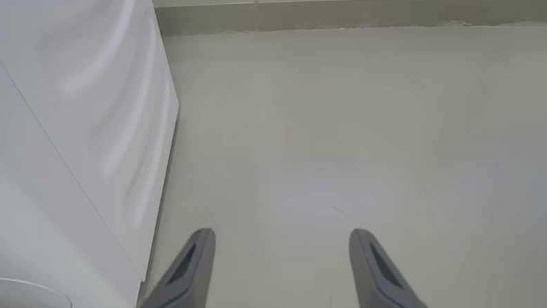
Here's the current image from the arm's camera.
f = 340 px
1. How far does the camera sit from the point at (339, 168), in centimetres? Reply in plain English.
From where the picture was taken, the point at (339, 168) is about 56.7cm away.
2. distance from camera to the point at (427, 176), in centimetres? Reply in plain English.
The point at (427, 176) has a depth from the camera of 54.8cm.
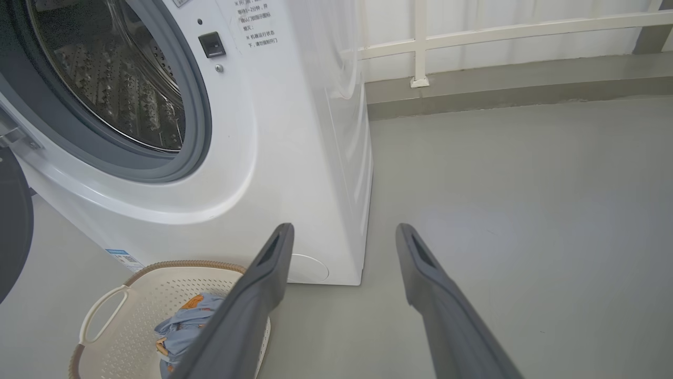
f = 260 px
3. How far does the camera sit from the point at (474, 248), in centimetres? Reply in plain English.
From where the picture was taken, the point at (474, 248) is about 53.2cm away.
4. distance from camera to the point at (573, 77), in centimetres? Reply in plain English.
The point at (573, 77) has a depth from the camera of 88.5cm.
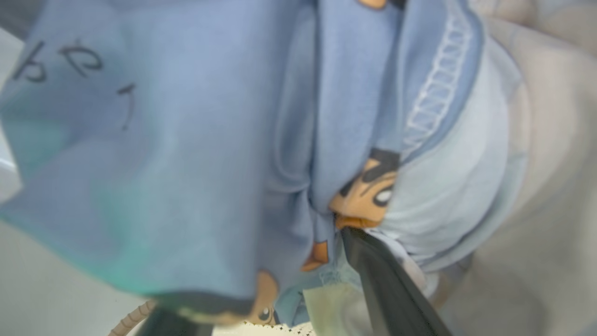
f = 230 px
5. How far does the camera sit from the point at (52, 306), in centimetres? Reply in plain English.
From where the picture was taken, the point at (52, 306) is about 30.6cm away.
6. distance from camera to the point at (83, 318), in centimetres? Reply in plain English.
The point at (83, 318) has a depth from the camera of 30.4cm.
